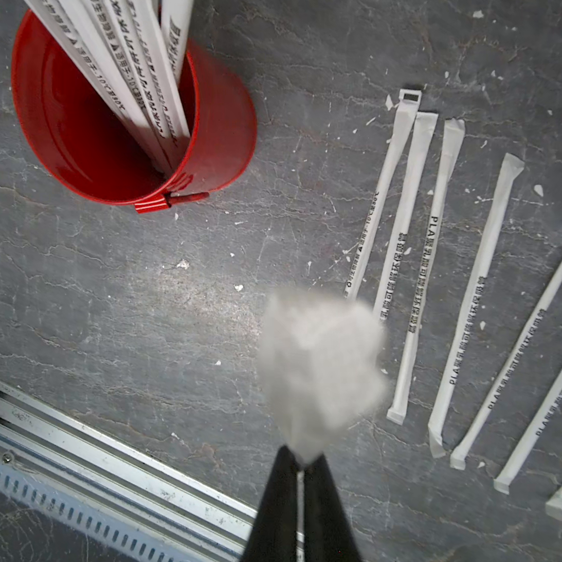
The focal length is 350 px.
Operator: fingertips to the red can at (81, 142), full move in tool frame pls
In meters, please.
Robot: 0.130 m to the left / 0.057 m up / 0.143 m forward
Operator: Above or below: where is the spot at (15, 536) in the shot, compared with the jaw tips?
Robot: Below
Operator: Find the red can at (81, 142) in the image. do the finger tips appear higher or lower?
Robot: Lower
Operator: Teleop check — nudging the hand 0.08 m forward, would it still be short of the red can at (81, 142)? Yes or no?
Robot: Yes
